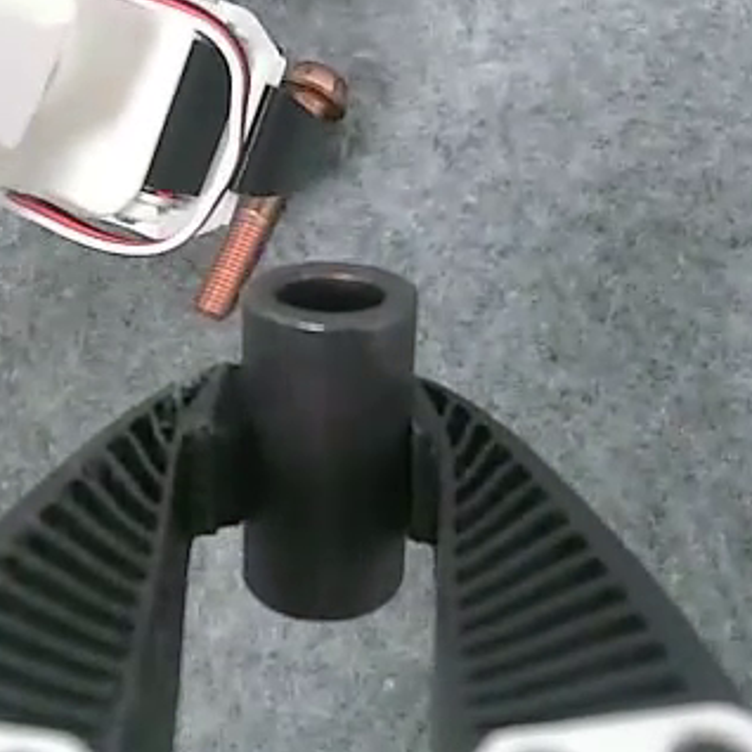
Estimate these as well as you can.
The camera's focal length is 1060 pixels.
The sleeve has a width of eighteen millimetres.
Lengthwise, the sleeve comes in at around forty-two millimetres.
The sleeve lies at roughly one hundred nineteen millimetres from the camera.
